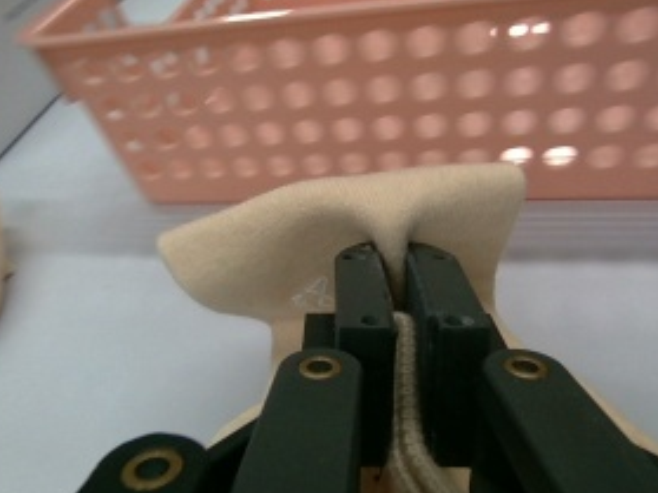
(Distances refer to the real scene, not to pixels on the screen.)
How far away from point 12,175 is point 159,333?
0.534ft

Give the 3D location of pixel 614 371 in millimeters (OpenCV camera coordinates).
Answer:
(84, 37, 145)

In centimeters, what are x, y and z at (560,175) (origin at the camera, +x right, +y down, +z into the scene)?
(8.5, -2.6, 18.4)

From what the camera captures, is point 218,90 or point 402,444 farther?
point 218,90

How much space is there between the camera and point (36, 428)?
17.0 centimetres

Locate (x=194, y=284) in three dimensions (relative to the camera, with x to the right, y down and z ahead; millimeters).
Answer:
(-30, 8, 115)

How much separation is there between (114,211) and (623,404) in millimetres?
221

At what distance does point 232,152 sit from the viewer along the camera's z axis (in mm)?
207

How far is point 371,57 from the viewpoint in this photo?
0.164 metres

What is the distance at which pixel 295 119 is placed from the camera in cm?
18.8

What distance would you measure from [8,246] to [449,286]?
23.2 centimetres

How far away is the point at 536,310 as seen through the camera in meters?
0.164

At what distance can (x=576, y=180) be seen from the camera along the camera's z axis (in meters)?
0.184

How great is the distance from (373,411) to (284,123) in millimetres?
137

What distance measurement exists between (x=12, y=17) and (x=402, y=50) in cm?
26.0

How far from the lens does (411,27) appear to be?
153 mm

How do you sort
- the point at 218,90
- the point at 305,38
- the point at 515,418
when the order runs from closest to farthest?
the point at 515,418, the point at 305,38, the point at 218,90

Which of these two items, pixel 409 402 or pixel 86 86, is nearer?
pixel 409 402

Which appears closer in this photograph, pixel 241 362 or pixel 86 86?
pixel 241 362

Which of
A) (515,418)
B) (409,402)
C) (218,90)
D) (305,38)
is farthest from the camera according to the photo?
(218,90)

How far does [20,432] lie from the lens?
170 millimetres

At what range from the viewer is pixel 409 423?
79mm

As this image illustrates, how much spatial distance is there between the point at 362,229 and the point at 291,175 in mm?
115
